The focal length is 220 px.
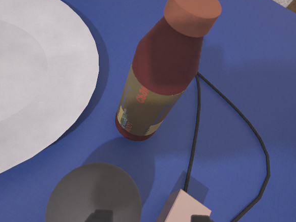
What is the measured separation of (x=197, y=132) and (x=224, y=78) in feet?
0.365

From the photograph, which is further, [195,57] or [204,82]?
[204,82]

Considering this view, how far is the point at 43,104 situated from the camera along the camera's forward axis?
0.711 feet

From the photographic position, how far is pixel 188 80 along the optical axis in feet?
0.495

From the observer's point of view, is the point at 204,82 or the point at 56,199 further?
the point at 204,82

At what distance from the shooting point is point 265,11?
45.7cm

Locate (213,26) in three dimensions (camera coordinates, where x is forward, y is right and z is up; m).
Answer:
(0.377, 0.114, 0.147)

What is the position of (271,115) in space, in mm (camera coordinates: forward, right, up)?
(308, 175, -6)

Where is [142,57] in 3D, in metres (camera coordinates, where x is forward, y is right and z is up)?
(0.145, -0.004, 0.036)

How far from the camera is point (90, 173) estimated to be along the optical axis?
14.8 cm

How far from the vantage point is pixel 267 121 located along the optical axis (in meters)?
0.299

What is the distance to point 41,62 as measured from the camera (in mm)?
245

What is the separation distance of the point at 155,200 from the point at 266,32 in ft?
1.259

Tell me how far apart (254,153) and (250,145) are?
1.1cm

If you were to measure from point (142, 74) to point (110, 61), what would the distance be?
13.9 centimetres

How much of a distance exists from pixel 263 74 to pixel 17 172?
354 millimetres

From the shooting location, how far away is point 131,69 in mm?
167

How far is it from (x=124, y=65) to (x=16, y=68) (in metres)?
0.119

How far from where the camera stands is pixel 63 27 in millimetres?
262

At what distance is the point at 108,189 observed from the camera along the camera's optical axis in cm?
14.0
